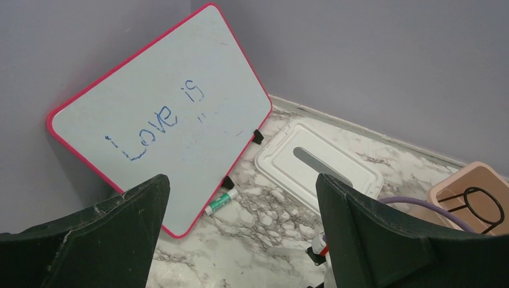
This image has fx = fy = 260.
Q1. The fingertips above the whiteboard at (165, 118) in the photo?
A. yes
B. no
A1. B.

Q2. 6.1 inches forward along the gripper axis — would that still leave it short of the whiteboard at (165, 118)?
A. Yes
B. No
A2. A.

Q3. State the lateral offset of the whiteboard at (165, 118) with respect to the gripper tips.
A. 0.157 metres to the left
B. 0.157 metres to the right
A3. A.

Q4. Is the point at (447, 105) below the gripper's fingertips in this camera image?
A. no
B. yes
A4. A.

